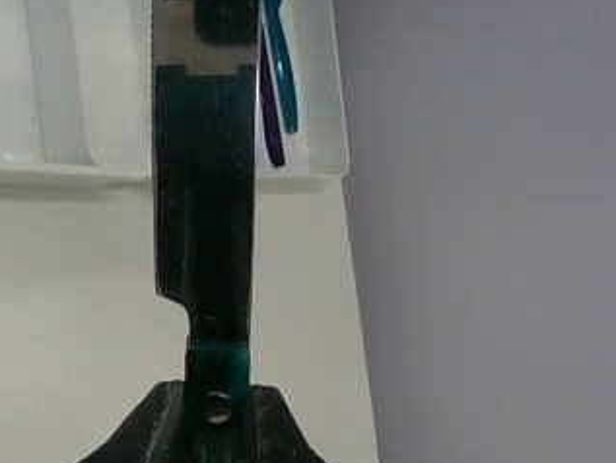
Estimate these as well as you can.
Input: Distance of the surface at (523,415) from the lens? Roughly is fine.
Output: roughly 64 cm
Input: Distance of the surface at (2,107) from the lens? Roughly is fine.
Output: roughly 39 cm
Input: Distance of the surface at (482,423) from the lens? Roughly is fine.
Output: roughly 66 cm
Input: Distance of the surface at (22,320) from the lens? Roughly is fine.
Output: roughly 39 cm
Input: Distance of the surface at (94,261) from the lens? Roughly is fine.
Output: roughly 43 cm
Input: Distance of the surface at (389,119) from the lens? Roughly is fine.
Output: roughly 69 cm
